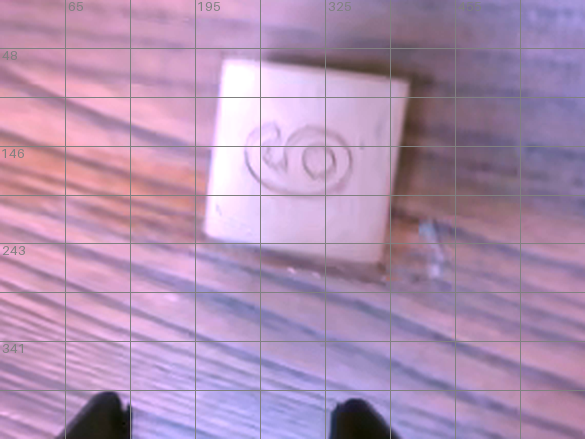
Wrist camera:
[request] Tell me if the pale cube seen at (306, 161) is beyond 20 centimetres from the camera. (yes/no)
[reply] No.
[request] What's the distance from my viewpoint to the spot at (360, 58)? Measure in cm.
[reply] Somewhere near 13.4 centimetres.
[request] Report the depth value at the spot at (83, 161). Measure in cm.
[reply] The depth is 14.9 centimetres.
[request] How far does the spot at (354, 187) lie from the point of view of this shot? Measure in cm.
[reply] About 11.0 centimetres.
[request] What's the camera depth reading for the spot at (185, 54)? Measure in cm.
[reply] About 14.0 centimetres.
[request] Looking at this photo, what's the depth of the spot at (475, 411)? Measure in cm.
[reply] Looks like 14.4 centimetres.
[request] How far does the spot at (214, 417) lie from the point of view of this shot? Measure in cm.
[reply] Approximately 15.6 centimetres.
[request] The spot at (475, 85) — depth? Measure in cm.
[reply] I'd say 13.1 centimetres.
